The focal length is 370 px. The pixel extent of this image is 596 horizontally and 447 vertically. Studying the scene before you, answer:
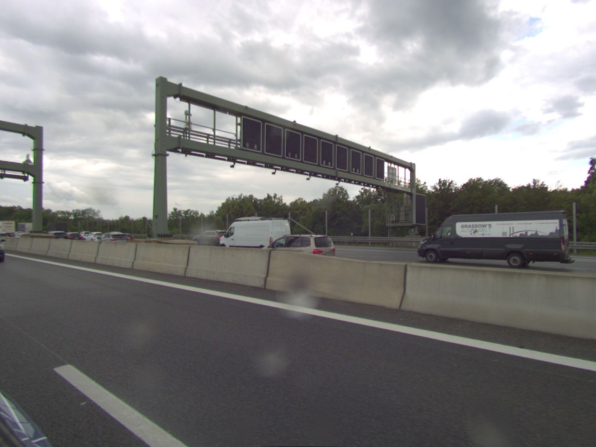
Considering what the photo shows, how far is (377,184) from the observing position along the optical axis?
3177cm

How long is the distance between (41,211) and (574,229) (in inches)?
1424

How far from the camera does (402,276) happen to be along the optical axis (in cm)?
665

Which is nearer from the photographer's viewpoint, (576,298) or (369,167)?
(576,298)

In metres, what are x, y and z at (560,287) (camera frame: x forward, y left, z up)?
(5.10, -3.63, -0.86)

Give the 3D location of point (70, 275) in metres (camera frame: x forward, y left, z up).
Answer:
(12.10, 7.33, -1.63)

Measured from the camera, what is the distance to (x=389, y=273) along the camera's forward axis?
6.84 metres

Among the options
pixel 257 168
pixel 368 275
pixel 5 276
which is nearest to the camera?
pixel 368 275

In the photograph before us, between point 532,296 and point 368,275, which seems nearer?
point 532,296

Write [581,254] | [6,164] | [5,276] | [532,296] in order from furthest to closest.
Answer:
[6,164]
[581,254]
[5,276]
[532,296]

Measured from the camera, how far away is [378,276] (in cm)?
703

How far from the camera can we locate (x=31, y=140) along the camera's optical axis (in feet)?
101

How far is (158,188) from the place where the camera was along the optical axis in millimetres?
17176

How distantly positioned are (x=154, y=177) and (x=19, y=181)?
20.8m

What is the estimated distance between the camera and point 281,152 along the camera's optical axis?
2323 cm

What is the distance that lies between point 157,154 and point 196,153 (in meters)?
2.24

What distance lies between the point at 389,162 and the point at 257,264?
27585 millimetres

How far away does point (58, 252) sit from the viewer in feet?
63.5

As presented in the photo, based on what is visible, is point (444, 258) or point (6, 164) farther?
point (6, 164)

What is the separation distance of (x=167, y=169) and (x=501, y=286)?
15445mm

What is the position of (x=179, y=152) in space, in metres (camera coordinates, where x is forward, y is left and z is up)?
(19.79, 6.28, 3.67)

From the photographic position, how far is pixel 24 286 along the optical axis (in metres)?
9.70

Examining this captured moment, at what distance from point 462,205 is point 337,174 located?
4514 cm
